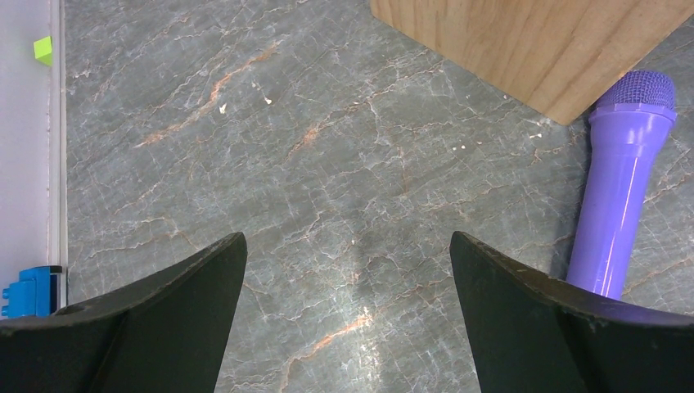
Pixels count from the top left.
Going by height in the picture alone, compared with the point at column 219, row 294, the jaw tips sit higher.
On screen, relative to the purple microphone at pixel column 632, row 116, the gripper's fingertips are lower.
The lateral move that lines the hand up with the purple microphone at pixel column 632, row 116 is 19.0 centimetres to the right.
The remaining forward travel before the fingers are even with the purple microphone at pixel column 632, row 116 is 11.0 centimetres.
